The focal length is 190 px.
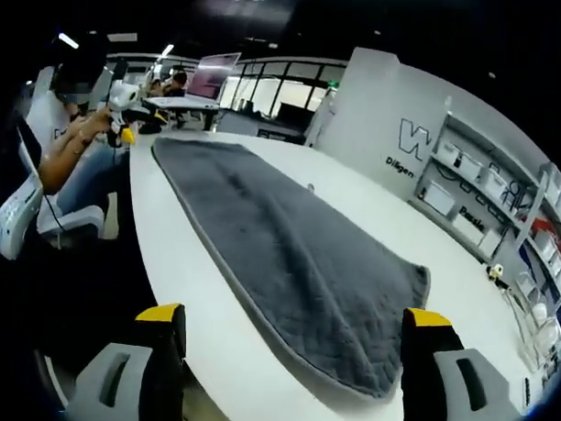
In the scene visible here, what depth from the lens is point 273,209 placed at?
341mm

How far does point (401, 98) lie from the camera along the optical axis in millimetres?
2024

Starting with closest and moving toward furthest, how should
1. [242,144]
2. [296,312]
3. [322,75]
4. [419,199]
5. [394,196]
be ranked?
[296,312], [242,144], [394,196], [419,199], [322,75]

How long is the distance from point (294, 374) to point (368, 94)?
3143 mm

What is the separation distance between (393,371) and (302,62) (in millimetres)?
4905

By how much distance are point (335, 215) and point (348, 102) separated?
2.811m

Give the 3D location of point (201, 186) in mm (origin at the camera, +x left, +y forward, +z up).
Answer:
(144, 330, 44)

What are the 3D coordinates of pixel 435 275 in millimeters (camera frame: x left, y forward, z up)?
(-368, 331, -150)

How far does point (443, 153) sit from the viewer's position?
1.532 meters

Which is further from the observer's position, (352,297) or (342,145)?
(342,145)

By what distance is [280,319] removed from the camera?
0.525 feet

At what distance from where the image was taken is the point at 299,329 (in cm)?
15.5

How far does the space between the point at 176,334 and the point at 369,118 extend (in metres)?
3.042

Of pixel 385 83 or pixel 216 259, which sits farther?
pixel 385 83

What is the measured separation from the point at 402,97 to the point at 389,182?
1.323m

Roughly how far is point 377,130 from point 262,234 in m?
2.818

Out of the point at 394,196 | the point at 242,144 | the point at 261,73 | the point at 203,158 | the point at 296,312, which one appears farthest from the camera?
the point at 261,73

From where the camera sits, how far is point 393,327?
17.4 centimetres

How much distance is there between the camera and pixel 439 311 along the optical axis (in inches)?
8.79

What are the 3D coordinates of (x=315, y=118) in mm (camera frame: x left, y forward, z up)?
(-501, 2588, 1352)

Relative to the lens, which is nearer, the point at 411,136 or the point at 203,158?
the point at 203,158

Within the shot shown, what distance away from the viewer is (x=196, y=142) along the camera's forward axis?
563 millimetres

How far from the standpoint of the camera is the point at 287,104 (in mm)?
3822
